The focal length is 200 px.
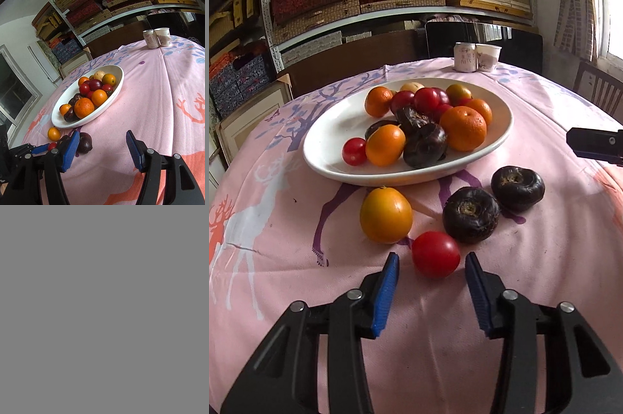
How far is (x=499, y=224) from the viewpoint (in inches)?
5.55

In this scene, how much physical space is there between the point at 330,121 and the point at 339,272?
0.711ft

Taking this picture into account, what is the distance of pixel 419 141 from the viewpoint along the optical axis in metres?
0.16

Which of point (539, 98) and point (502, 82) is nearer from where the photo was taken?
point (539, 98)

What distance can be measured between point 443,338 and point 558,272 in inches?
3.56

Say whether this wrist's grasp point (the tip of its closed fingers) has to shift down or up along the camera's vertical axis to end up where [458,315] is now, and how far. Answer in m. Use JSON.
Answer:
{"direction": "down", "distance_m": 0.029}

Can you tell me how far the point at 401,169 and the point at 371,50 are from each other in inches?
45.92

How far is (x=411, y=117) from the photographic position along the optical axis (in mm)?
191

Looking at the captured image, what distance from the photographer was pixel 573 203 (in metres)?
0.14

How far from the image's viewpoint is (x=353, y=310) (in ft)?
0.23

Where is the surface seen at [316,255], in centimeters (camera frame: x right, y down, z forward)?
(-8.2, 3.9, 14.3)

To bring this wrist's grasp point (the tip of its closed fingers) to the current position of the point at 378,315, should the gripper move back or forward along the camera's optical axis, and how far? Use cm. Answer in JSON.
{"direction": "back", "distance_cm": 5.8}

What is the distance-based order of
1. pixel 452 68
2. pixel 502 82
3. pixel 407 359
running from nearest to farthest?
pixel 407 359 < pixel 502 82 < pixel 452 68

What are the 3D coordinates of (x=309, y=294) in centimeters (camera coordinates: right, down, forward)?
(-8.2, 6.5, 12.2)

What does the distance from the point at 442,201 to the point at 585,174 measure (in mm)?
173

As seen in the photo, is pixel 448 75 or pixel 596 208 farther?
pixel 448 75

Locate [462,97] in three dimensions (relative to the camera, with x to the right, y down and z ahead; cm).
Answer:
(5.9, -14.7, 22.8)

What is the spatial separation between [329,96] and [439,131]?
1.428 feet

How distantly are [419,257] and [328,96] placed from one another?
1.694 ft

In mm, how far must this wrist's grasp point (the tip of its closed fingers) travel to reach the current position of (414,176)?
60

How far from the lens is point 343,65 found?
0.88 metres

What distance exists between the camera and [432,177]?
5.90 inches

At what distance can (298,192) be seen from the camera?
194mm

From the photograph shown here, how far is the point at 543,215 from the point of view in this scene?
0.14 meters

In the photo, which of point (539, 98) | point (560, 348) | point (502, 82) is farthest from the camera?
point (502, 82)

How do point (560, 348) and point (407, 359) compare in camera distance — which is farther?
point (407, 359)

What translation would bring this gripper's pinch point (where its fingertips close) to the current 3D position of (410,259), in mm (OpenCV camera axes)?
(-14, -1, 4)
